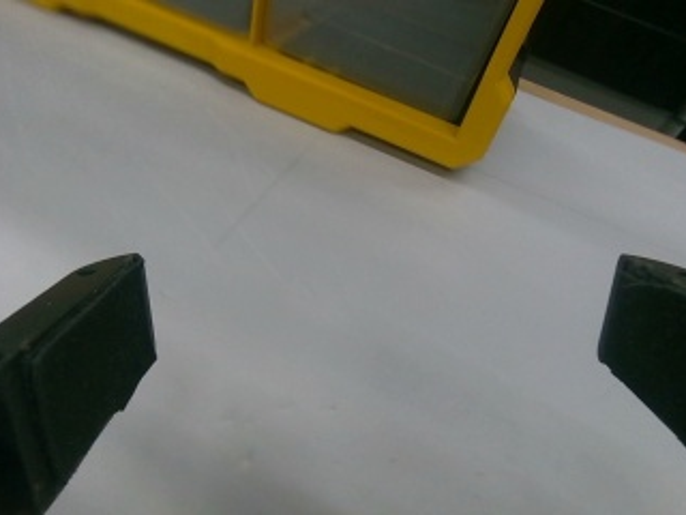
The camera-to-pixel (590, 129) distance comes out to 35 centimeters.
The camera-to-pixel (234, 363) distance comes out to 15 centimeters.
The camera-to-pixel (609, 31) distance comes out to 126 centimeters.
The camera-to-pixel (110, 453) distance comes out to 12 centimeters.
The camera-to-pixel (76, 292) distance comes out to 7 centimeters.
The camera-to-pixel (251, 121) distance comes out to 25 centimeters.
